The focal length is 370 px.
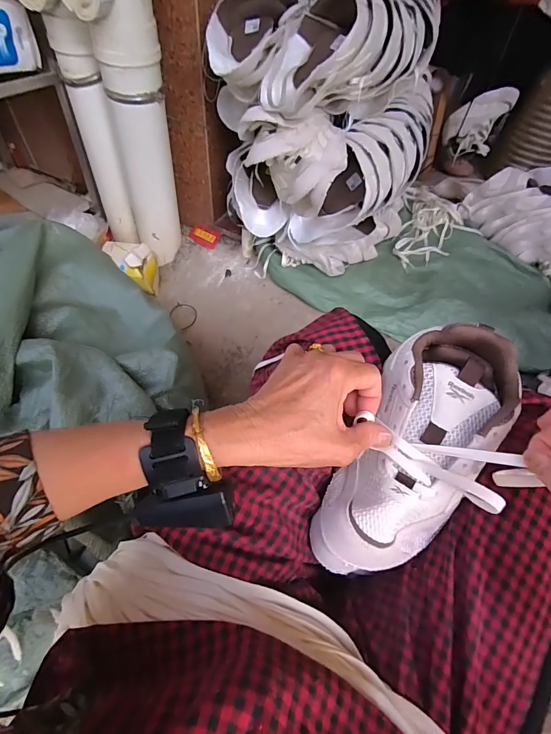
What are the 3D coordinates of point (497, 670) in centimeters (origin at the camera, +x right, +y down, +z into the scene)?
(16.4, 22.4, 27.6)

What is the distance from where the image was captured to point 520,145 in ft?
3.666

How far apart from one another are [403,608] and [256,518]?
0.141 meters

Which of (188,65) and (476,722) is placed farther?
(188,65)

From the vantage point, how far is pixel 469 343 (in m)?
0.328

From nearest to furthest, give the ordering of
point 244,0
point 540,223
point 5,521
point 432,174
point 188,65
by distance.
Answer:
point 5,521 < point 244,0 < point 188,65 < point 540,223 < point 432,174

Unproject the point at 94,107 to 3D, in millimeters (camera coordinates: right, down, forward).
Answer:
(-385, -551, 794)

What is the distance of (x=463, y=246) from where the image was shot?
100.0 centimetres

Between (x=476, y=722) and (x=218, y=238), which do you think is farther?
(x=218, y=238)

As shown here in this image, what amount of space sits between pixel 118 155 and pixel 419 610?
97.3 cm

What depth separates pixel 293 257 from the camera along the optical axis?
0.897 metres

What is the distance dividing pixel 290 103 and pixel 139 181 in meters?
0.387

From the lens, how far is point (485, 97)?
1.011 m

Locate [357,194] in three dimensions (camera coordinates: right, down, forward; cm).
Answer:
(15.9, -33.5, 72.8)

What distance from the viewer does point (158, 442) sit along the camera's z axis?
244 mm

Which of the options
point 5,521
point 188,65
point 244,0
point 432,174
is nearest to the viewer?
point 5,521

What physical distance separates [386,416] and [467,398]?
66 mm

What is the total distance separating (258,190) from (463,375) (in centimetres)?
68.3

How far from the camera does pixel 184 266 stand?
100.1 centimetres

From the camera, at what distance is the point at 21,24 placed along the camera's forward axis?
718mm

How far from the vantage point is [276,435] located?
0.255m

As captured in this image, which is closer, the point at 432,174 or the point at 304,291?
the point at 304,291

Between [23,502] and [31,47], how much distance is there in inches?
37.62
